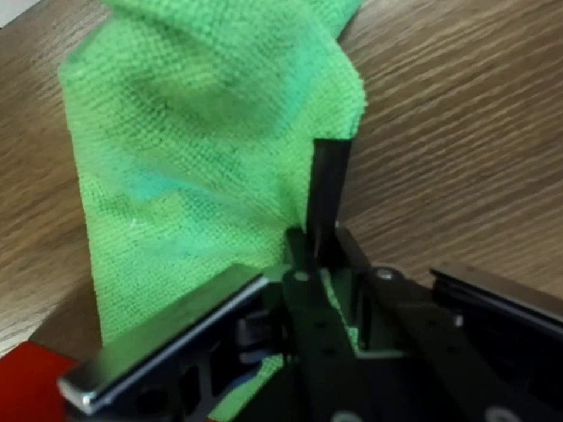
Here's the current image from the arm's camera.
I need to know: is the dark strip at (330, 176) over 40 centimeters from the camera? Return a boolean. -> False
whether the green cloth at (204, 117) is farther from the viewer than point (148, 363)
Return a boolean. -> True
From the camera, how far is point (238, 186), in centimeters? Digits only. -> 17.0
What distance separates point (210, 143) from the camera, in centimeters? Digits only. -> 16.1
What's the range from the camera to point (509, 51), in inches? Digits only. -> 6.9
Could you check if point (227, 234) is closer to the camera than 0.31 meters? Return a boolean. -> True
